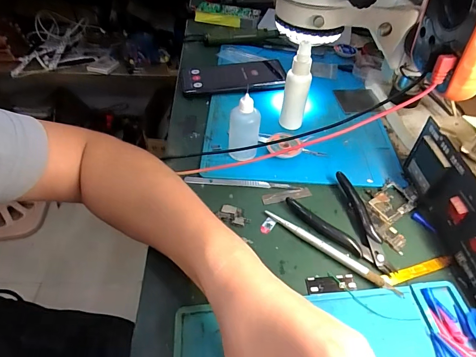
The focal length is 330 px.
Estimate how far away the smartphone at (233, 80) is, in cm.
53.8
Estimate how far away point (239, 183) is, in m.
0.382
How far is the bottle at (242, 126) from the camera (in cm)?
38.6
